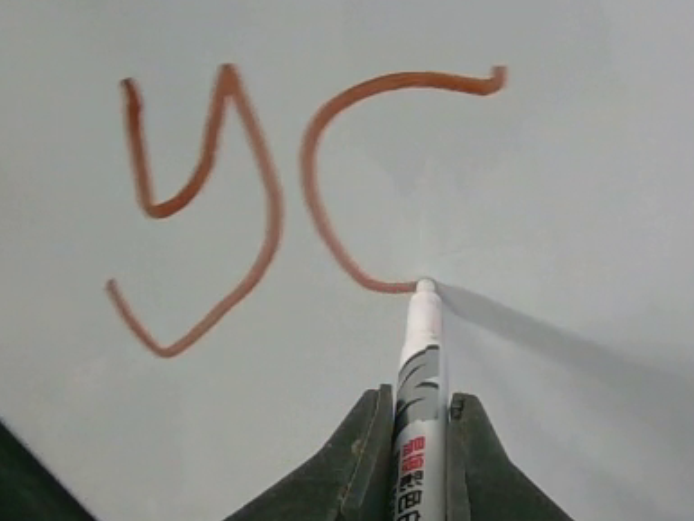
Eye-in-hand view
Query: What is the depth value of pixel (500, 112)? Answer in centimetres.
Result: 16.8 cm.
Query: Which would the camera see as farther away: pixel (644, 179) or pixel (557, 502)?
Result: Pixel (557, 502).
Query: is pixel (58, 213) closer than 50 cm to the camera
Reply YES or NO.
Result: YES.
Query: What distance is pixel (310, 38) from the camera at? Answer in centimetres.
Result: 16.9 cm.
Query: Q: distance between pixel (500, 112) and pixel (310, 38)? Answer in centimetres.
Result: 4.3 cm.
